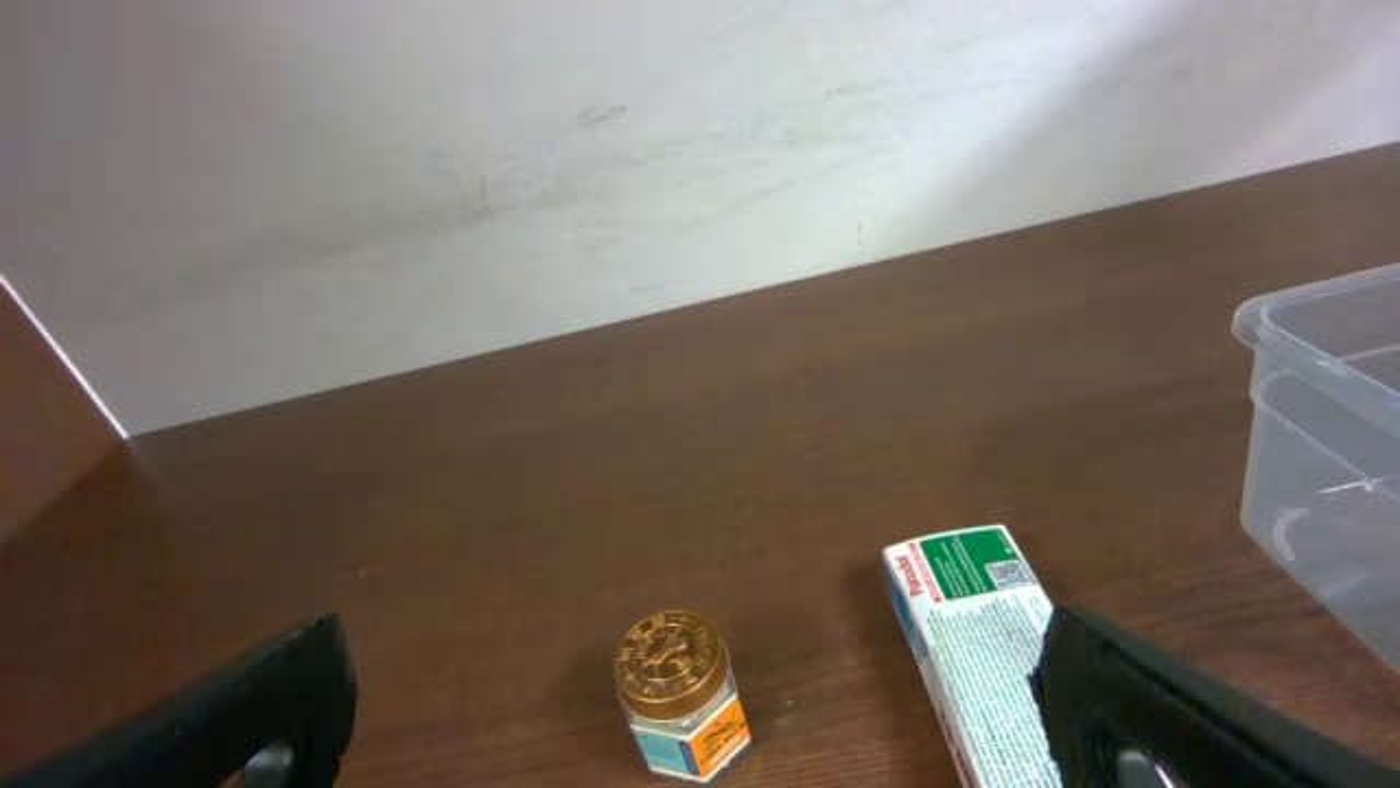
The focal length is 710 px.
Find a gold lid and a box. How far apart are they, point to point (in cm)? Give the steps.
Gold lid: pixel (672, 655), depth ≈ 24.1 cm
Box: pixel (974, 609), depth ≈ 25.8 cm
Offset in the image plane ≈ 11.0 cm
Depth offset = 25.8 − 24.1 = 1.7 cm
Distance = √(offset in the image plane² + depth offset²) = √(11.0² + 1.7²) = 11.1 cm
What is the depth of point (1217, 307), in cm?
44.6
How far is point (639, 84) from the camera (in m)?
0.547
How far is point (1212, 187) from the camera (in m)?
0.607
